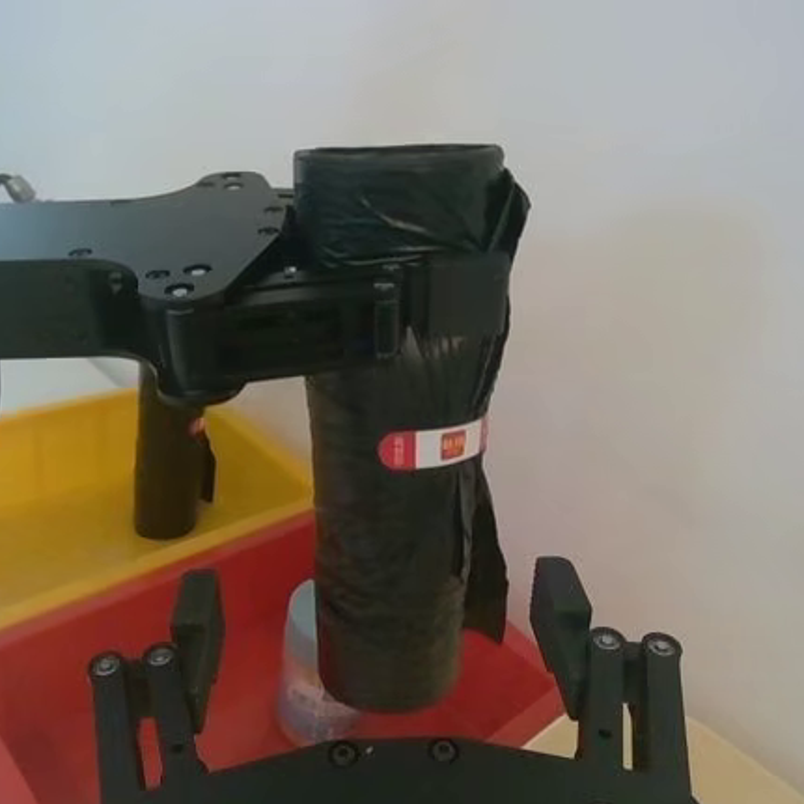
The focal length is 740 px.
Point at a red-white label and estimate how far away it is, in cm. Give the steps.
Pixel: (429, 448)
Edges: (379, 456), (486, 438)
Size in the image = sqrt((486 - 379)**2 + (456 - 438)**2) = 109 px
Real size ~ 2.9 cm
Distance = focal length * real size / size in the image = 740 * 2.9 / 109 = 19.7 cm
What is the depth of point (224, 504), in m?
0.522
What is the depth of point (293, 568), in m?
0.429
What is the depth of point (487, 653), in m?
0.376
